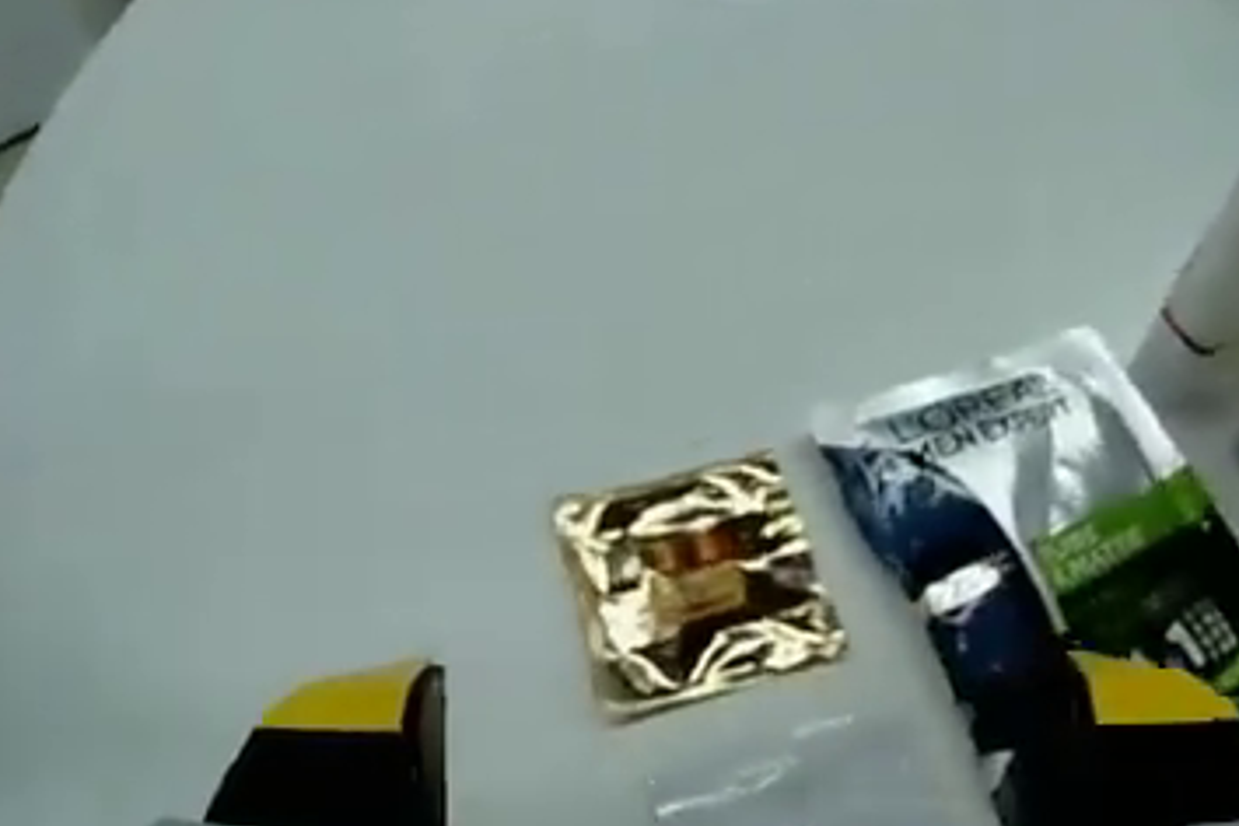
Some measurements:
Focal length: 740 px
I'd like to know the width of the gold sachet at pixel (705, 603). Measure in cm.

I'd say 6.0 cm.

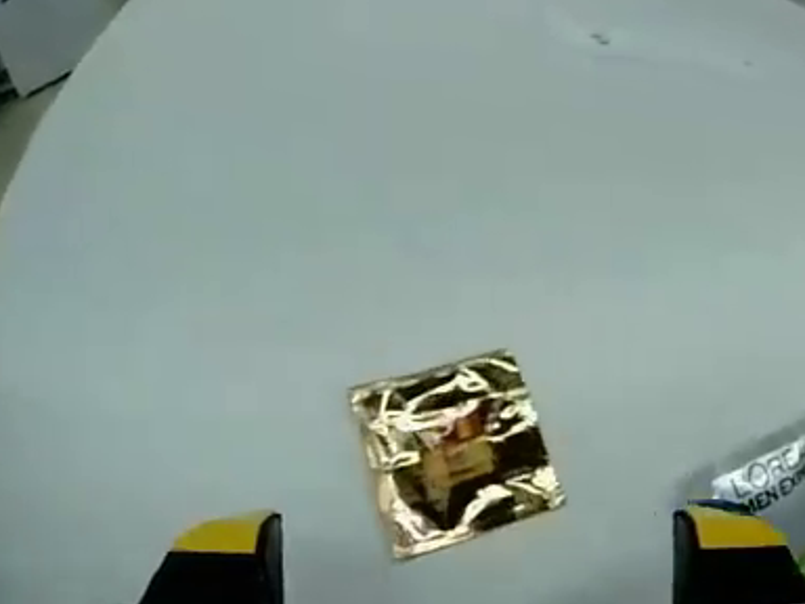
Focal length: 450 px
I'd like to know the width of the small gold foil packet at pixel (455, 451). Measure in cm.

I'd say 6.3 cm.

